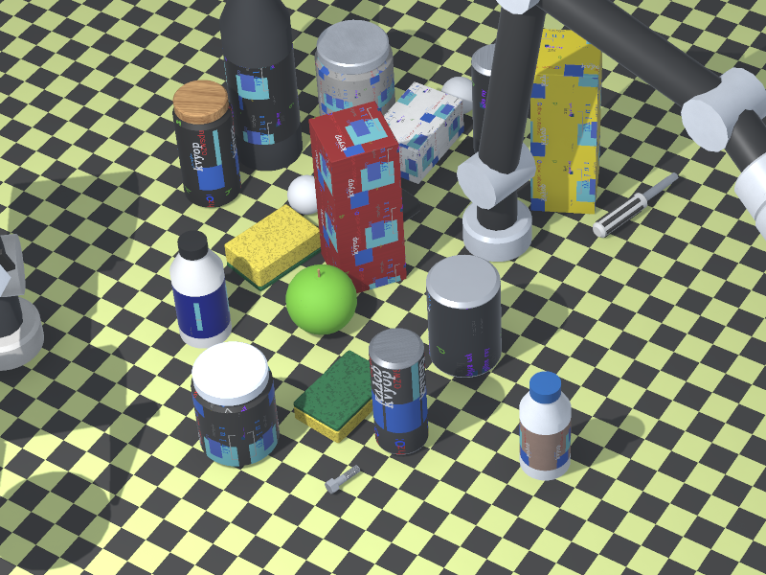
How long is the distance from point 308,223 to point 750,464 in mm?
542

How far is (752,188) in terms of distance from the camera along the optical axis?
2080mm

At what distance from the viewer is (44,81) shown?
8.759 ft

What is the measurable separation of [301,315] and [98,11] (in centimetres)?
61.6

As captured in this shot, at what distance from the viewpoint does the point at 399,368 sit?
7.073 ft

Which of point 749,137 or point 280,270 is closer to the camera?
point 749,137

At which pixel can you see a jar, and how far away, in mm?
[235, 403], 2182 mm

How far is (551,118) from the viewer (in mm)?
2381

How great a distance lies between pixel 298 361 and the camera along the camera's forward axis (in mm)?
2344

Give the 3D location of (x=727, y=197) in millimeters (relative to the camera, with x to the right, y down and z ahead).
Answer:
(374, -97, 2481)

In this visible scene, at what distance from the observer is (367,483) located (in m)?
2.229

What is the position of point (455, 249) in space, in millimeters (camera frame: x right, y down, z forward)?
(77, -40, 2446)

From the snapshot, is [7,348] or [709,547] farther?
[7,348]

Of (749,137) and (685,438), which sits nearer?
(749,137)

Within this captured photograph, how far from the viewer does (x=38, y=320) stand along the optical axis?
2.358 meters

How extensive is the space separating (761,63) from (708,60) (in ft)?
0.201

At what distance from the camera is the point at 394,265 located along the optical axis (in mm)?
2398

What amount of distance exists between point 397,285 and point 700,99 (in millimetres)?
445
